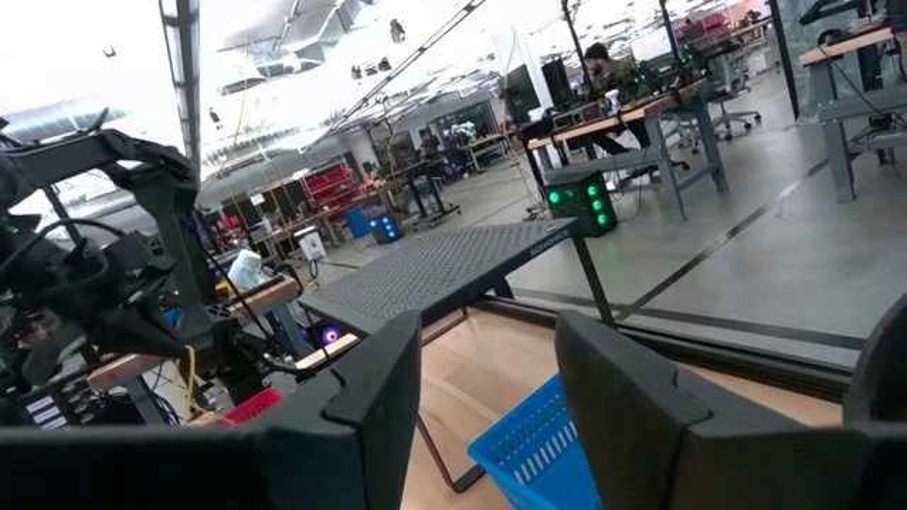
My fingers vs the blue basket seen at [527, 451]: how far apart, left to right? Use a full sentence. The off-center distance of the blue basket seen at [527, 451] from the gripper centerline is 4.8 centimeters right.
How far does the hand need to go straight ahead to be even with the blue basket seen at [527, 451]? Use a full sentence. The forward distance from the fingertips along the gripper's pointing direction to the blue basket seen at [527, 451] is 18.3 centimeters.
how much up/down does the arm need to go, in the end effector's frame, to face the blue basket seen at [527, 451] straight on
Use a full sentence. In the gripper's frame, the blue basket seen at [527, 451]'s up/down displacement from the approach line is 21.4 centimeters down.
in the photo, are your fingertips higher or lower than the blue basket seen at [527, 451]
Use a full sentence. The fingertips are higher in the photo.
